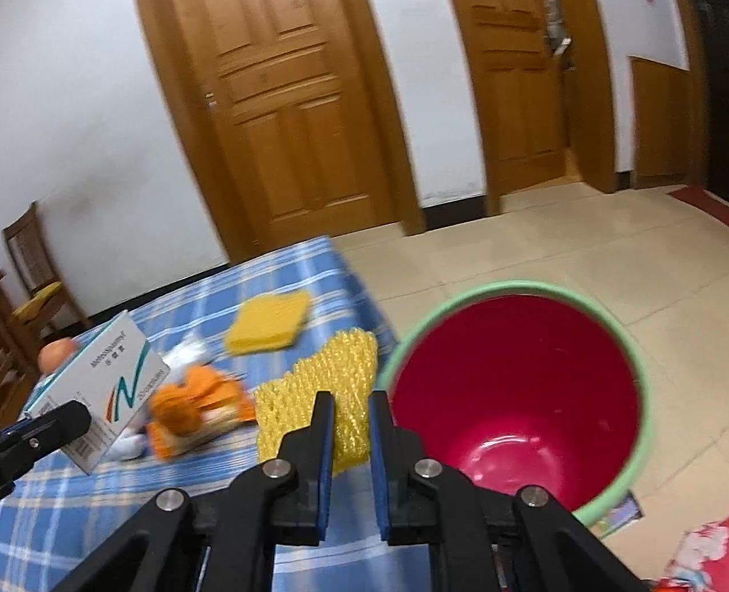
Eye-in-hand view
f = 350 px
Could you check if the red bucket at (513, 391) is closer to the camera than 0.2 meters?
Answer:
No.
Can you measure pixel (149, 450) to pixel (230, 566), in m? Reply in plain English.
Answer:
Roughly 0.27 meters.
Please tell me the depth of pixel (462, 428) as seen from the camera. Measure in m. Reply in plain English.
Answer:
Pixel (462, 428) sits about 0.43 meters away.
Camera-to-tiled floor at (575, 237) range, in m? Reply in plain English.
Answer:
Estimated at 1.39 meters.
